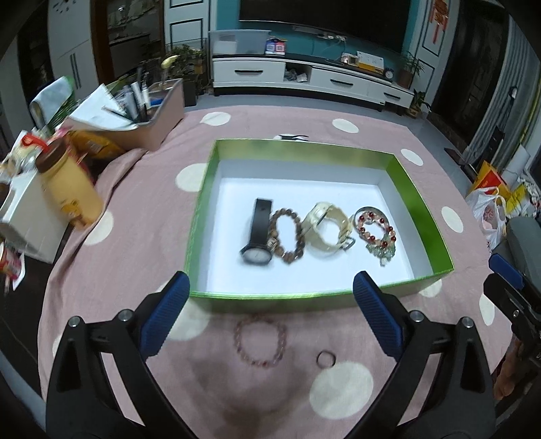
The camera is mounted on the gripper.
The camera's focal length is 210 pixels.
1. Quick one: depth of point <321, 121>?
Point <321, 121> is at a depth of 0.471 metres.
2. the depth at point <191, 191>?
Point <191, 191> has a depth from the camera of 0.294 metres.
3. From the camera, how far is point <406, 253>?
The range from the camera to point <406, 253> is 0.248 metres.
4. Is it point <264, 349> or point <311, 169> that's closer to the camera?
Between point <264, 349> and point <311, 169>, the lens is nearest to point <264, 349>.
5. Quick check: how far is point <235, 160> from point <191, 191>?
distance from point <235, 160> to point <191, 191> is roughly 0.080 metres
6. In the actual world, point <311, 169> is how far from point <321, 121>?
The real-world distance between point <311, 169> and point <321, 121> is approximately 0.242 metres.
